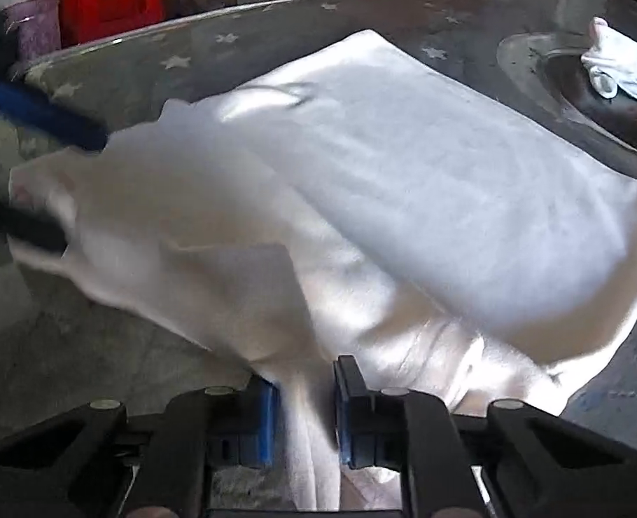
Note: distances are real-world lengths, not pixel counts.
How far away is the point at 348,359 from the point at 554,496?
0.072m

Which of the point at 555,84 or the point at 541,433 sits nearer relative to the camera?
the point at 541,433

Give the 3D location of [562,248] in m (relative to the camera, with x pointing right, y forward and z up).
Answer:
(0.129, 0.255, 0.005)

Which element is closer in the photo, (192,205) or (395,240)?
(192,205)

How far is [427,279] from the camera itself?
0.760ft

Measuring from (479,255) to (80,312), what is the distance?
18.6 centimetres

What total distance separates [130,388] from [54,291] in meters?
0.065

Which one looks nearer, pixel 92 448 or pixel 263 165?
pixel 92 448

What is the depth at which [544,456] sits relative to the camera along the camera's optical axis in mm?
67

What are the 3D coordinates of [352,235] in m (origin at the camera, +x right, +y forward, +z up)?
(0.016, 0.247, 0.011)

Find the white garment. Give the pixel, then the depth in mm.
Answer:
(375, 192), 272 mm

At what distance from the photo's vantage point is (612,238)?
264 millimetres

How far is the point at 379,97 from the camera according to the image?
344 millimetres

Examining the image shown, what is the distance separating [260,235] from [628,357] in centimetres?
17.9

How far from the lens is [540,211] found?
27.4cm

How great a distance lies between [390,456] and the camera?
0.316 feet

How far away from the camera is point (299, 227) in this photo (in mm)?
218

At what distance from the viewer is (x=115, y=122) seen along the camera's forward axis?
0.314 metres
